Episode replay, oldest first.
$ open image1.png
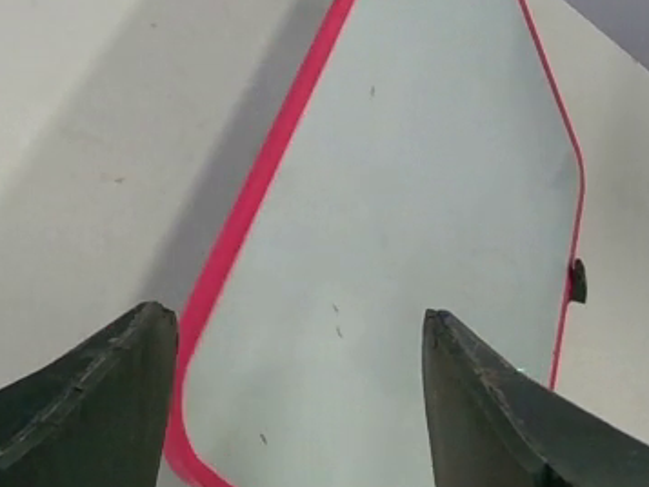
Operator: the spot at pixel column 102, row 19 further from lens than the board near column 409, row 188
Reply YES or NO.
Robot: YES
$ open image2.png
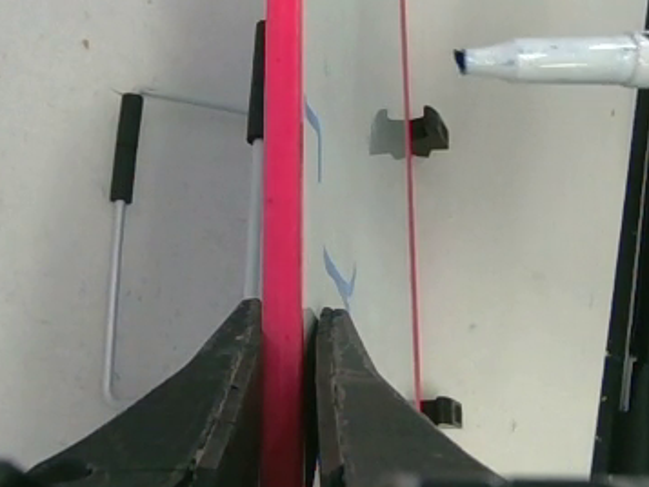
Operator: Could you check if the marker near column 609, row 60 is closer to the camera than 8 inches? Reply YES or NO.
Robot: YES
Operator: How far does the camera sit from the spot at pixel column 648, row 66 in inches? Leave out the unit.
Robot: 5.3
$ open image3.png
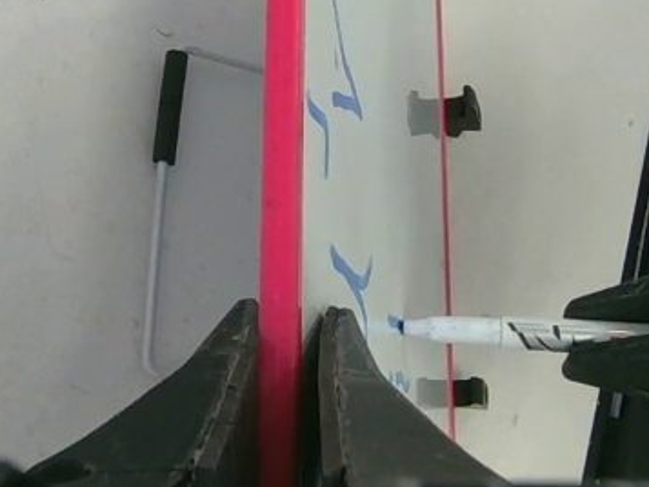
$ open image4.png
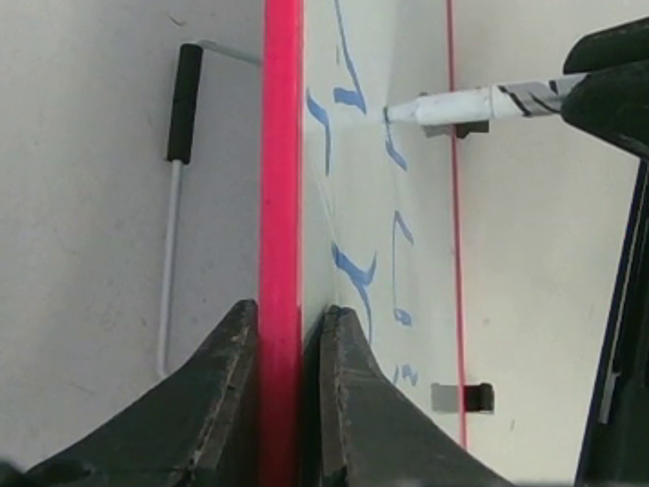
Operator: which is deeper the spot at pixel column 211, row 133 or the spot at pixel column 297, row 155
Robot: spot at pixel column 211, row 133
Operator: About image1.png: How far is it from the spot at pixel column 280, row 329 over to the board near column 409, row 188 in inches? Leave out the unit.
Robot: 4.4
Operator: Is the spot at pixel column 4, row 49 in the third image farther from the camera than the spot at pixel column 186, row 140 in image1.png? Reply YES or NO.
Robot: NO
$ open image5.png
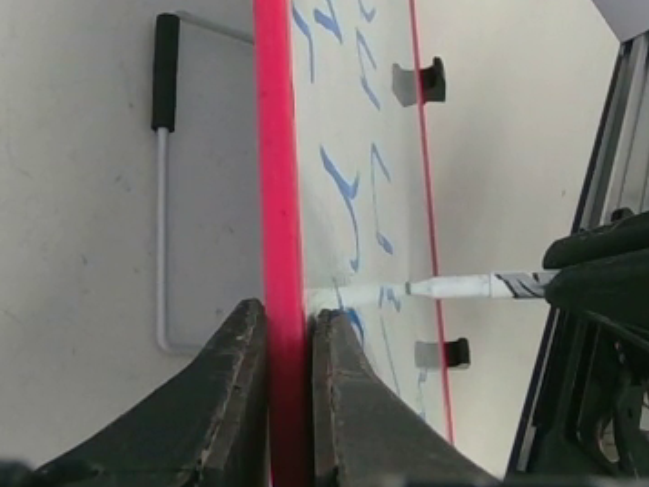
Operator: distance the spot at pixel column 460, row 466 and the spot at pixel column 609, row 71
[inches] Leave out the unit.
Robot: 24.5
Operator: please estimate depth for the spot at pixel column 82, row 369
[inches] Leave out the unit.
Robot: 11.6
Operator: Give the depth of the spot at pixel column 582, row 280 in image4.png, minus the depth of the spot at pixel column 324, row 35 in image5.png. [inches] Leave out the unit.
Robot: 11.7
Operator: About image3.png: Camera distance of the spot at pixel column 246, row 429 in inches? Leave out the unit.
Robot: 3.8
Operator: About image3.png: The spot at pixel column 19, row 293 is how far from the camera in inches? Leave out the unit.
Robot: 12.3
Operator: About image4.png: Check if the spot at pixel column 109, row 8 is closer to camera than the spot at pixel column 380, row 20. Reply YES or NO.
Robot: NO
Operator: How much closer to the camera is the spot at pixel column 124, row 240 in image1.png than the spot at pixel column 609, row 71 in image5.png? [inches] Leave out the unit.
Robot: 9.5
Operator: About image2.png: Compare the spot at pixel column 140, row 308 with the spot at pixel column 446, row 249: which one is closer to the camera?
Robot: spot at pixel column 140, row 308
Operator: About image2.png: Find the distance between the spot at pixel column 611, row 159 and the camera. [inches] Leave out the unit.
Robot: 20.2
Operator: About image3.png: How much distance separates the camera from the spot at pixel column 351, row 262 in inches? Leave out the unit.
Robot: 6.7
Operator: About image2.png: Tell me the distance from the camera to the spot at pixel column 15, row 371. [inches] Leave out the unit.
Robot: 13.1
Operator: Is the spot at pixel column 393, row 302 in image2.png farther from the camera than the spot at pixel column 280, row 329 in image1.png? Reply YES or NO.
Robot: YES
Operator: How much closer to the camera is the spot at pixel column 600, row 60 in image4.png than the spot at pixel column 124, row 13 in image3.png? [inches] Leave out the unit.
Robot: 6.4
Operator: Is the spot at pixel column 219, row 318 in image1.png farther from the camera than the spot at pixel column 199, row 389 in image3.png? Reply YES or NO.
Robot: YES
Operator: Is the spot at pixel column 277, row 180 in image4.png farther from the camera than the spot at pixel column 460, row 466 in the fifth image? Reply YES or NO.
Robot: YES
